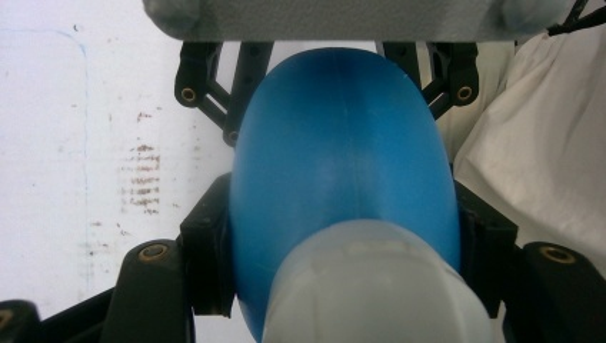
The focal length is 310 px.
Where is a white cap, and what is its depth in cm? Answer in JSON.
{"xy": [366, 287], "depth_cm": 5.0}
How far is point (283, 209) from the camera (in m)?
0.07
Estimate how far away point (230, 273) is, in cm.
7.9
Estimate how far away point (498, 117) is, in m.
0.40
